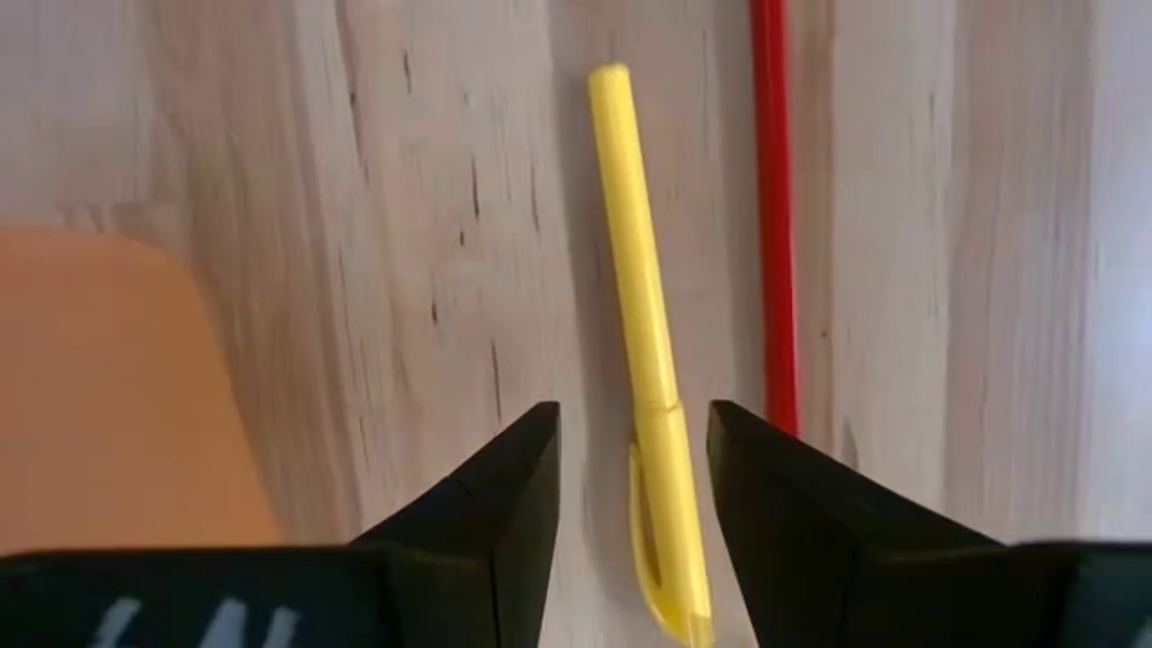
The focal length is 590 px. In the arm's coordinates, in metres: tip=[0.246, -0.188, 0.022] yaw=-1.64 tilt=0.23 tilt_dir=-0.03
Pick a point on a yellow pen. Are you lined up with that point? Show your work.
Yellow pen: pixel (639, 362)
Spot straight below the gripper: (633, 389)
Gap right in the image ~ 0.001 m
Gap up in the image ~ 0.006 m
Image right, in the arm's axes = (cos(yaw), sin(yaw)) = (cos(-1.64), sin(-1.64)) = (-0.069, -0.998)
Image up, in the arm's axes = (-sin(yaw), cos(yaw)) = (0.998, -0.069)
Move = gap right * image right + gap up * image up = 0.001 * (-0.069, -0.998) + 0.006 * (0.998, -0.069) = (0.006, -0.001) m
Goal = tip + move = (0.246, -0.188) + (0.006, -0.001) = (0.252, -0.189) m
Length of the move = sqrt(0.006**2 + (-0.001)**2) = 0.006 m
Lined up (within 0.02 m)? 0.006 < 0.02, so yes
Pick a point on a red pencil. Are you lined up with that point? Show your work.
Red pencil: pixel (774, 216)
Spot straight below the gripper: (633, 389)
Gap right in the image ~ 0.031 m
Gap up in the image ~ 0.039 m
Image right, in the arm's axes = (cos(yaw), sin(yaw)) = (cos(-1.64), sin(-1.64)) = (-0.069, -0.998)
Image up, in the arm's axes = (-sin(yaw), cos(yaw)) = (0.998, -0.069)
Move = gap right * image right + gap up * image up = 0.031 * (-0.069, -0.998) + 0.039 * (0.998, -0.069) = (0.037, -0.034) m
Goal = tip + move = (0.246, -0.188) + (0.037, -0.034) = (0.283, -0.222) m
Length of the move = sqrt(0.037**2 + (-0.034)**2) = 0.050 m
Lined up (within 0.02 m)? 0.050 >= 0.02, so no
